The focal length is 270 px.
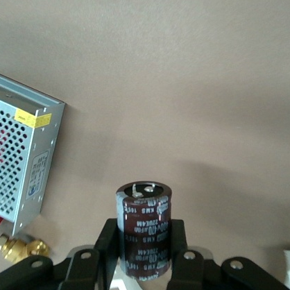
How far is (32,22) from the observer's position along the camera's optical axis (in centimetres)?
23.5

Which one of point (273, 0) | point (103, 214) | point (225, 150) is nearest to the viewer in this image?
point (273, 0)

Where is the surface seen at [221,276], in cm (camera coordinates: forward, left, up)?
(10.9, -3.1, -5.4)

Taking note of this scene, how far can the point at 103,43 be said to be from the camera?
22.2cm

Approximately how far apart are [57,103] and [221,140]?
5.74 inches

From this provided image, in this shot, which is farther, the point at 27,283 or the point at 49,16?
the point at 49,16

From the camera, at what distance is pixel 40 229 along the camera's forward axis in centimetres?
30.0

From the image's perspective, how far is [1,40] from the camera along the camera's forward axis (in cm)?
24.8

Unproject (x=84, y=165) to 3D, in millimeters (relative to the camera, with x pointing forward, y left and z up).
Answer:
(260, 57, -19)

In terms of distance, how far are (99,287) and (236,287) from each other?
55 millimetres

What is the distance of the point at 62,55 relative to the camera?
0.235 metres

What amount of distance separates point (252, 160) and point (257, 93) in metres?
0.053

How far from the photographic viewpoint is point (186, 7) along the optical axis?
7.71 inches

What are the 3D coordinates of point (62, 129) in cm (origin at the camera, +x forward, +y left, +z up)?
(25.6, 7.7, 1.5)

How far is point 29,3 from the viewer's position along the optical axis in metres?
0.230

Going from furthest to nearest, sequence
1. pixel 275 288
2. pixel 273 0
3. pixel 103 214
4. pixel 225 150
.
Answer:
pixel 103 214 → pixel 225 150 → pixel 273 0 → pixel 275 288

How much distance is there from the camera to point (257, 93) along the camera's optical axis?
0.649ft

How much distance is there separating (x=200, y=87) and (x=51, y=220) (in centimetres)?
20.8

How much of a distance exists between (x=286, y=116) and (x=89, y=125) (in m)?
0.164

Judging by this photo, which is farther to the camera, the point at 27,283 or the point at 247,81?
the point at 247,81

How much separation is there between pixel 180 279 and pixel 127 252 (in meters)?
0.052

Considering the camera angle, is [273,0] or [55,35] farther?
[55,35]

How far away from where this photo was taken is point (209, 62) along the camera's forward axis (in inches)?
7.95
